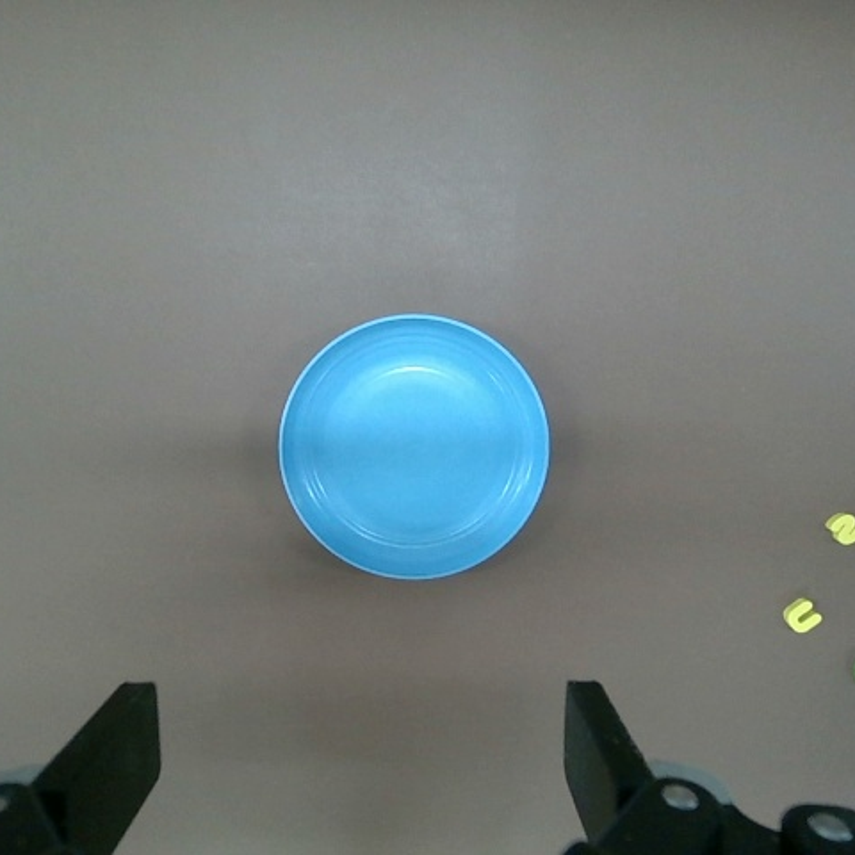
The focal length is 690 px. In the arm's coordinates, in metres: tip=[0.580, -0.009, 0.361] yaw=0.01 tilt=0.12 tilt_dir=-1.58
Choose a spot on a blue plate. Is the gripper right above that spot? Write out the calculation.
Blue plate: pixel (412, 428)
Going straight down, the gripper lands at: (395, 418)
Error right in the image: about 0.012 m
Error up in the image: about -0.008 m
Image right, in the arm's axes = (cos(yaw), sin(yaw)) = (cos(0.01), sin(0.01)) = (1.000, 0.010)
Image up, in the arm's axes = (-sin(yaw), cos(yaw)) = (-0.010, 1.000)
Move = error right * image right + error up * image up = 0.012 * (1.000, 0.010) + (-0.008) * (-0.010, 1.000) = (0.012, -0.008) m
Goal = tip + move = (0.580, -0.009) + (0.012, -0.008) = (0.592, -0.017) m
Distance to move = sqrt(0.012^2 + (-0.008)^2) = 0.014 m
Lined up (within 0.02 m)? 0.014 < 0.02, so yes
